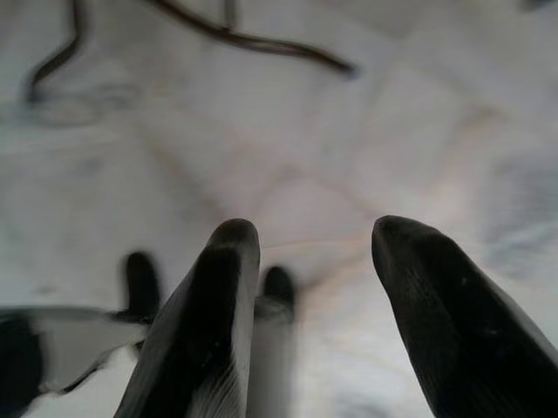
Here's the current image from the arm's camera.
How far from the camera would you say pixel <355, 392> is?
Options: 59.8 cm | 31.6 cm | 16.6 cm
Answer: 59.8 cm
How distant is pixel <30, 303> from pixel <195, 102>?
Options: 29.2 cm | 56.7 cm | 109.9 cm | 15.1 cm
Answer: 56.7 cm
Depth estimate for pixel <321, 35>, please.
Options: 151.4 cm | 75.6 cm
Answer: 75.6 cm
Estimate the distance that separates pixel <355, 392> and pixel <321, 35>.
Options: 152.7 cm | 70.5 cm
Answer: 70.5 cm
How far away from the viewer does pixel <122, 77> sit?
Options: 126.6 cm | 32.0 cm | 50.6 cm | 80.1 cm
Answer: 80.1 cm
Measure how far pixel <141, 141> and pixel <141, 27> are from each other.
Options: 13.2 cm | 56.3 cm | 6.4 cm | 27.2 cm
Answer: 27.2 cm
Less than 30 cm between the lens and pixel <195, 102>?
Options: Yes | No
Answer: No
